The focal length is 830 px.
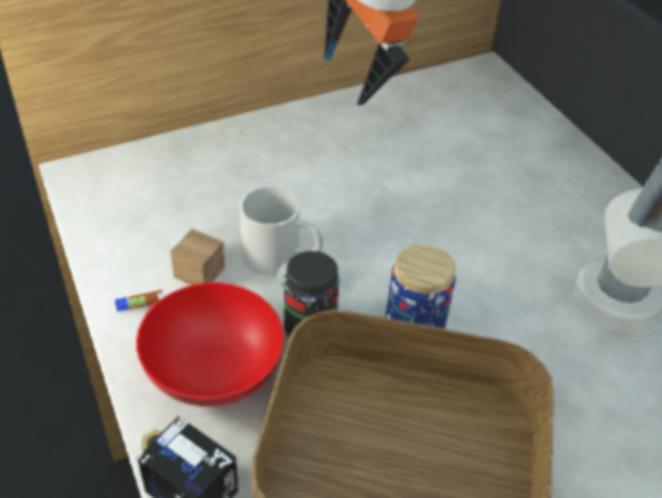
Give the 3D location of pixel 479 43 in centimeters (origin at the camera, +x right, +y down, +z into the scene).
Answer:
(26.4, -36.9, 153.8)

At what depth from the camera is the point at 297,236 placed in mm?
1119

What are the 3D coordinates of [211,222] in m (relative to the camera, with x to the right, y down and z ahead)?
(-0.175, -0.039, 1.208)

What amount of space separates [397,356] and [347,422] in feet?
0.342

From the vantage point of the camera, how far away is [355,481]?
921mm

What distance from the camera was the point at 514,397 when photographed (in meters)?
1.011

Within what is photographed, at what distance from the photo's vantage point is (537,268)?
3.836ft

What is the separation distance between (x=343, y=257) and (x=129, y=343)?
1.052 feet

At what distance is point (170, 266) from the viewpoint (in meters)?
1.141

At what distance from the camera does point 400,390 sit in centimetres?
101.1

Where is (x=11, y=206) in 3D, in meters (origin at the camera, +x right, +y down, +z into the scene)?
(-1.014, -0.137, 2.552)

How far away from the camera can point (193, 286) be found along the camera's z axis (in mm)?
1030

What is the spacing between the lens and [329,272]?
988 mm

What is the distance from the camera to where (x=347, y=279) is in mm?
1139
